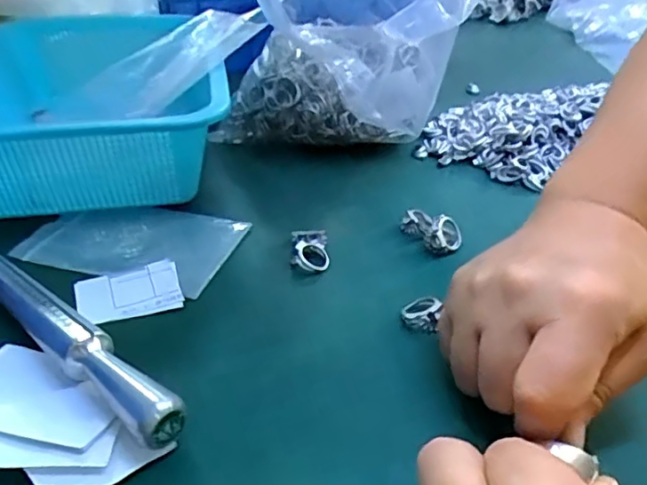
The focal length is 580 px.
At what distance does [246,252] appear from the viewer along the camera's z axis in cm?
35.5

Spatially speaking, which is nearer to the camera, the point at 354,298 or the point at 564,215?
the point at 564,215

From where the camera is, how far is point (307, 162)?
1.497 feet

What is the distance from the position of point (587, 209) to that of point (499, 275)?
5.9 cm

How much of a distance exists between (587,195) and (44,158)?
0.968 feet

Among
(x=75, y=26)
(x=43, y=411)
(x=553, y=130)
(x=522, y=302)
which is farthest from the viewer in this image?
(x=75, y=26)

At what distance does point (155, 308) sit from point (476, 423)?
0.171 metres

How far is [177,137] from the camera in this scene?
0.341 m

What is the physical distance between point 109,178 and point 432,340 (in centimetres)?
22.1

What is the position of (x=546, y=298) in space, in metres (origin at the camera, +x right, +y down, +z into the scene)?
(0.082, 0.021, 0.215)

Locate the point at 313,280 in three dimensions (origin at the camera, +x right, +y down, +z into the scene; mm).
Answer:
(-6, 22, 334)

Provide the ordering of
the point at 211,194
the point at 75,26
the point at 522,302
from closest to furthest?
the point at 522,302
the point at 211,194
the point at 75,26

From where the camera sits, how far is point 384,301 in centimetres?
31.7

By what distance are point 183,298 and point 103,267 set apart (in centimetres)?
5.8

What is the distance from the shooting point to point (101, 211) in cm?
38.0

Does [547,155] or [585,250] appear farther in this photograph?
[547,155]

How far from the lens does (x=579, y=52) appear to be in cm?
71.5

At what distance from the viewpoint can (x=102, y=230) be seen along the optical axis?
36.7cm

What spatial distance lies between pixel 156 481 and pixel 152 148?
0.644 feet

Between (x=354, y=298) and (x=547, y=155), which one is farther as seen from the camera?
(x=547, y=155)

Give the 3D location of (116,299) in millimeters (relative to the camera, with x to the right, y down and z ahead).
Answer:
(-112, 31, 310)

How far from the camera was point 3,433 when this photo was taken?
0.750ft

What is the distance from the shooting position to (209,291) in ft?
1.054
